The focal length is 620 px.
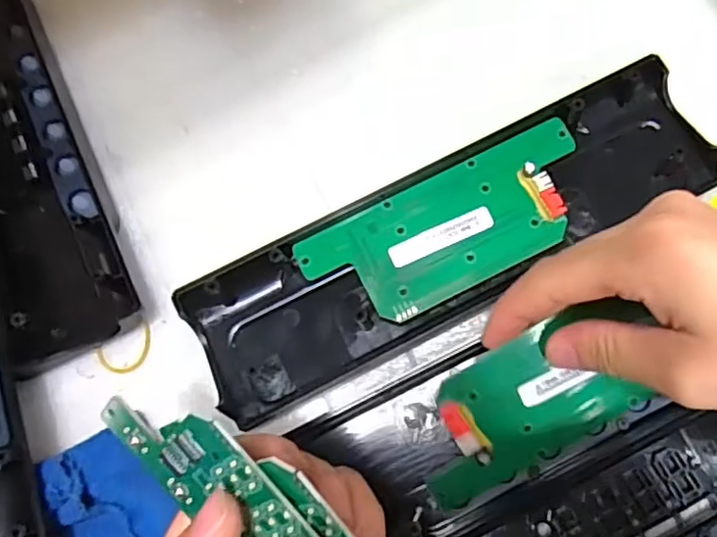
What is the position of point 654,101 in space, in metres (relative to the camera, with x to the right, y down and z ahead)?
(0.144, -0.081, 0.285)

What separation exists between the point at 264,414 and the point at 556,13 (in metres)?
0.248

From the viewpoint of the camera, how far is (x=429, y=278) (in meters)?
0.275

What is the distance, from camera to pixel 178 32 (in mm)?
357

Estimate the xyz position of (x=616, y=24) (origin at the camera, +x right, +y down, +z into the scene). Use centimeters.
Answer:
(13.5, -12.6, 31.1)

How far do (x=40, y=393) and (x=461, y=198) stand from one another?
0.686ft

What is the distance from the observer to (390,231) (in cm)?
28.3

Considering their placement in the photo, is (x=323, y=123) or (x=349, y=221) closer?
(x=349, y=221)

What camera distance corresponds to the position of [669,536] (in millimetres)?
231

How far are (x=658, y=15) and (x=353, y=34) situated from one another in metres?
0.159

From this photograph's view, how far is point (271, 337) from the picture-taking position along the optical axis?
0.951 ft

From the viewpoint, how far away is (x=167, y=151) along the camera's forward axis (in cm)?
33.5

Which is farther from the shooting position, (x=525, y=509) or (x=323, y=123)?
(x=323, y=123)

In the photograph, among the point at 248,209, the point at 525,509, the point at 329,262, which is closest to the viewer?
the point at 525,509

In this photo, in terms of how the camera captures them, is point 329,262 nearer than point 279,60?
Yes

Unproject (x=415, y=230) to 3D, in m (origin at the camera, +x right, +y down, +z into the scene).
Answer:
(0.028, -0.017, 0.282)

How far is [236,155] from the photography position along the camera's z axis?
0.329 meters

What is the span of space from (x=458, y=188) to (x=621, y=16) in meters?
0.133

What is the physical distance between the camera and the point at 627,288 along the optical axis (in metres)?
0.183

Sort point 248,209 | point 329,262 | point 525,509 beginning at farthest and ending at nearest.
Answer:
point 248,209 > point 329,262 > point 525,509

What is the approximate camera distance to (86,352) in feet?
1.002

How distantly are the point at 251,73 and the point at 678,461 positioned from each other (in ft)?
0.927

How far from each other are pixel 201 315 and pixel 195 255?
0.038 metres
